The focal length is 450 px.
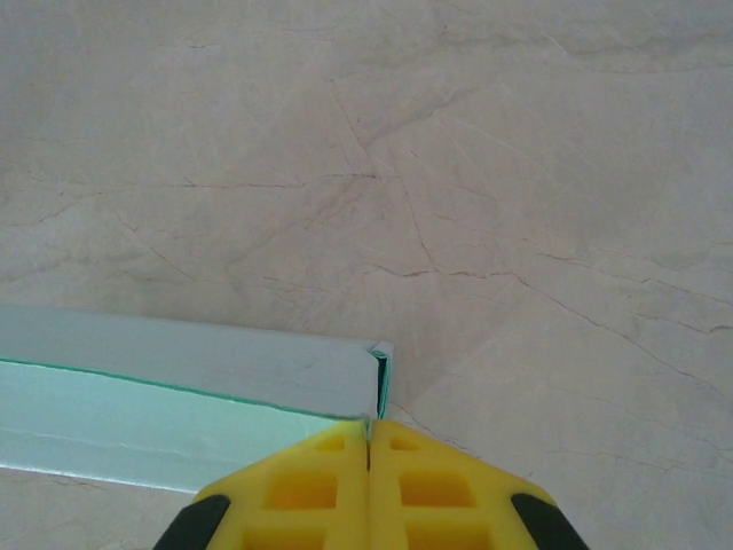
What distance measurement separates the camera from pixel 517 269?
0.214 metres

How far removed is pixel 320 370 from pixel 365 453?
3.8cm

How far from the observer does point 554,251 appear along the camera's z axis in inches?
8.38

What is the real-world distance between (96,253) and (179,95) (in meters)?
0.097

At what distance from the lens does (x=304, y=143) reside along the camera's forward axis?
0.235 meters

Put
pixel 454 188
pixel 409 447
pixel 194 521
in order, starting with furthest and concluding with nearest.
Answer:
pixel 454 188 → pixel 409 447 → pixel 194 521

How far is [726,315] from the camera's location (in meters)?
0.201

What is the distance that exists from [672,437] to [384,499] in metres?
0.193

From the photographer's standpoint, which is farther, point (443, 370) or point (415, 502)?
point (443, 370)

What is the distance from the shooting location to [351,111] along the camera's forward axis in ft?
0.768

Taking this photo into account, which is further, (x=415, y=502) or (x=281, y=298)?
(x=281, y=298)

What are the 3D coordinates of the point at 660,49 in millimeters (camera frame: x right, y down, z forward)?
(148, -112, 220)

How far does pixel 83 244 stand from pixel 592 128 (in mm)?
270

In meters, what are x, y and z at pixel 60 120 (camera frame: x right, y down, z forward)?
(-0.171, -0.089, 0.253)

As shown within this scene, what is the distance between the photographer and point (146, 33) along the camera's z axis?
255mm

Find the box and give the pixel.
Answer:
(172, 378)

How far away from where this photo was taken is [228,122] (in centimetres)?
24.1

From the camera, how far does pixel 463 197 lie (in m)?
0.221
